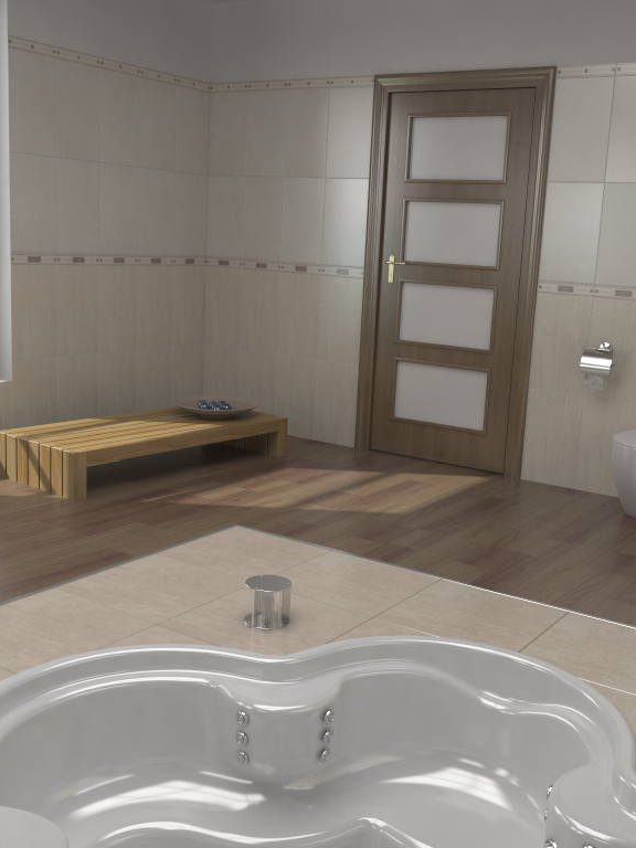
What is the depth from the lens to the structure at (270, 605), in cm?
317.8
